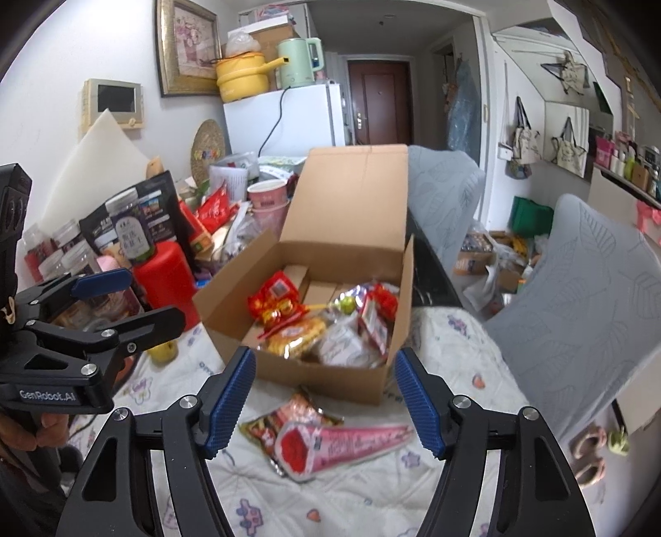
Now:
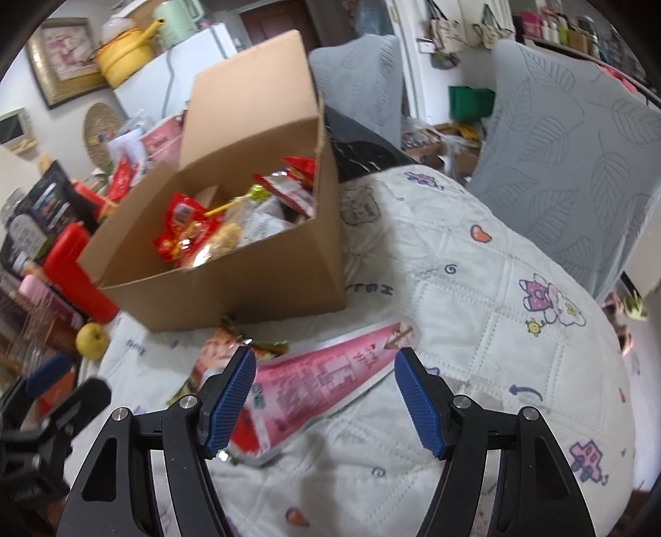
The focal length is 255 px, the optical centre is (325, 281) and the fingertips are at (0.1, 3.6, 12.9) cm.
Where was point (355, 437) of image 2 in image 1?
[362, 479]
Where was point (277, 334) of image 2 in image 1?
[337, 410]
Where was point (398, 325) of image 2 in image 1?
[406, 427]
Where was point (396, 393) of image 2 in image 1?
[392, 462]
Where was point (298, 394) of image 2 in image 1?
[341, 448]
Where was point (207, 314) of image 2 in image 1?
[286, 378]
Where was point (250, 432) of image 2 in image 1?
[303, 461]
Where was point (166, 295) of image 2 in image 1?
[260, 360]
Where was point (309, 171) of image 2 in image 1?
[387, 305]
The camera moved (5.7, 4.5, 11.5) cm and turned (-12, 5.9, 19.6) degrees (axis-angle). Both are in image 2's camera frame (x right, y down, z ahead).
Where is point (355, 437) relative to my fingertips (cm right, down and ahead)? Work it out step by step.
Match in image 1: (362, 479)
Lens distortion: too large to triangulate
Estimated depth ≈ 13.5 cm
Right of the camera ≈ 1.9 cm
Down from the camera ≈ 9.6 cm
Offset = (right, down, depth) - fingertips = (1.9, 9.6, 13.5) - (0.1, 3.6, 12.9) = (1.8, 6.0, 0.6) cm
Between the fingers? no
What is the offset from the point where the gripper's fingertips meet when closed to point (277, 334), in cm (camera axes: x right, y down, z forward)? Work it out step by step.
Match in image 1: (337, 410)
Lens distortion: too large to triangulate
Estimated depth ≈ 19.7 cm
Right of the camera = (x - centre x) * depth / focal length = (277 - 325) * 19.7 / 255 = -3.7 cm
Down from the camera = (y - centre y) * depth / focal length = (334 - 281) * 19.7 / 255 = 4.1 cm
Offset = (right, down, depth) - fingertips = (-3.7, 4.1, 19.7) - (0.1, 3.6, 12.9) = (-3.8, 0.5, 6.8) cm
Between the fingers? no
